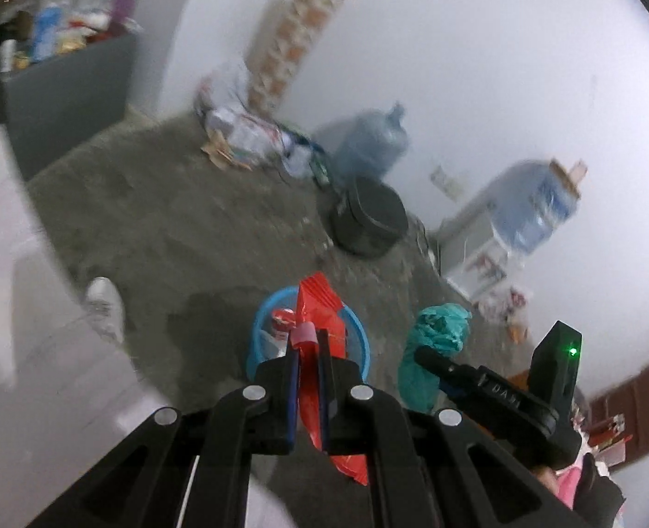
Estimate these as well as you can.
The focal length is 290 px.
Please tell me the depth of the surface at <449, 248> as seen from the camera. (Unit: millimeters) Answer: approximately 1393 millimeters
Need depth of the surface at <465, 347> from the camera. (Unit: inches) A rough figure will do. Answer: approximately 45 inches
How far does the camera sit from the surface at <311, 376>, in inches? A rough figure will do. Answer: approximately 4 inches
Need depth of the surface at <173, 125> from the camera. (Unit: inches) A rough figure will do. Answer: approximately 39 inches
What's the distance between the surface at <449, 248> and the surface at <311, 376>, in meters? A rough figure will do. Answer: approximately 1.45 meters
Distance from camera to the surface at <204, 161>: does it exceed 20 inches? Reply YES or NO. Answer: YES
